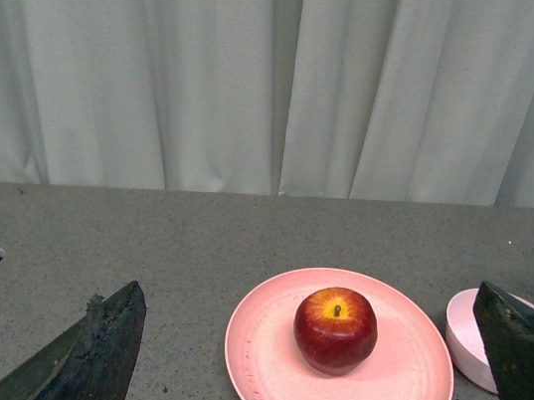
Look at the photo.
Query: The apple seen at x=334, y=320 — how wide is it in reality, in centimeters?
Result: 7.8
Query: The apple seen at x=334, y=320 — depth, in centimeters?
Result: 36.7
